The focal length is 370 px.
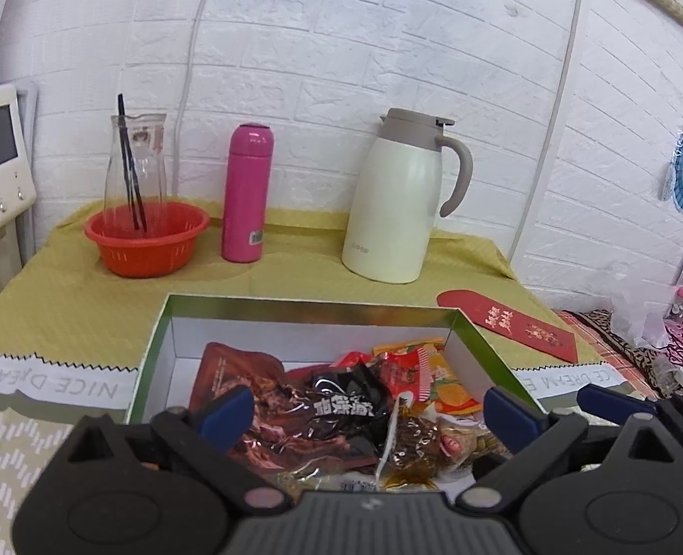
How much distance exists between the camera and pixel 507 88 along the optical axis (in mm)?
585

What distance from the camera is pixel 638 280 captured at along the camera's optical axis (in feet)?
2.70

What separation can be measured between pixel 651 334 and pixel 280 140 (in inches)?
38.72

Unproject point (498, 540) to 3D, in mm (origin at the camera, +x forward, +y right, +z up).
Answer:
(43, 24, -41)

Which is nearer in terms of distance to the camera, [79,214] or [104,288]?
[104,288]

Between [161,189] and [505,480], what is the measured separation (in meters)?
0.52

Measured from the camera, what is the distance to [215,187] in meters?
0.58

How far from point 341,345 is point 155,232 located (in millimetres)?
317

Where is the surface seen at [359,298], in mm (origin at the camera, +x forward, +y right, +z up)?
(513, 25, -30)

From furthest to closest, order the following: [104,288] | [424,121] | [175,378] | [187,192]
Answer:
[187,192] → [424,121] → [104,288] → [175,378]

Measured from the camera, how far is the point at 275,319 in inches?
12.85

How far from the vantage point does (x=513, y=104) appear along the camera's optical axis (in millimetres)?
601

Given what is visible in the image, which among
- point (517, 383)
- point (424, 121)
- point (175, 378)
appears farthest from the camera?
point (424, 121)

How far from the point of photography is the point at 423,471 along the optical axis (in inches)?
8.07

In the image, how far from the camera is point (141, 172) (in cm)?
42.6

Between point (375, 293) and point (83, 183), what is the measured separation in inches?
21.17

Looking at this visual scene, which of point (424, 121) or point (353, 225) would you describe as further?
point (353, 225)

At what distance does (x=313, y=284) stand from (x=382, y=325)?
0.632 feet

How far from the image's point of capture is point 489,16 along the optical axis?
0.51m

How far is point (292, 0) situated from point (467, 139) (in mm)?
396

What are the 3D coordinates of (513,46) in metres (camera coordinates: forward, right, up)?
(0.546, 0.311, 0.446)

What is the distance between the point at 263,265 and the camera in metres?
0.55

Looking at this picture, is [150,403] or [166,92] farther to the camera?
[166,92]
